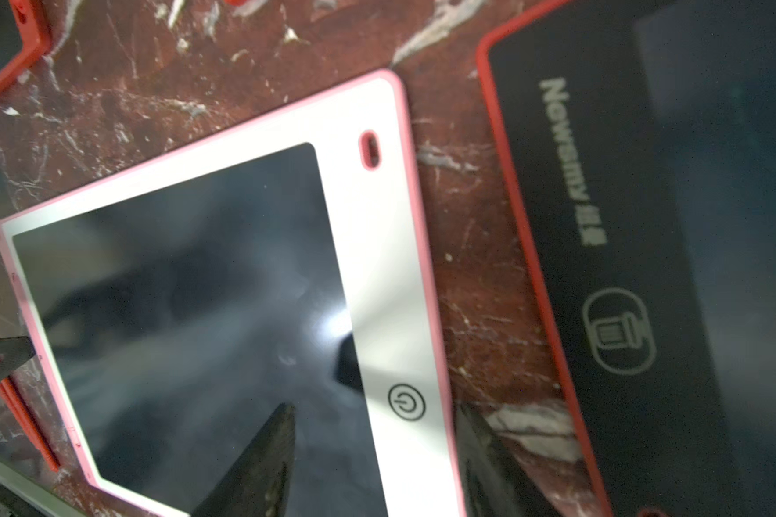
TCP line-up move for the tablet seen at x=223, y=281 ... left by 62 millimeters; up by 23 millimeters
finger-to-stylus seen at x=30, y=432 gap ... 349 millimeters
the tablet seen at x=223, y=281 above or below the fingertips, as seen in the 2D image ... above
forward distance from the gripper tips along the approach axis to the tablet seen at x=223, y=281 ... 40 millimeters
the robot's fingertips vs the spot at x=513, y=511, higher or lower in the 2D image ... higher
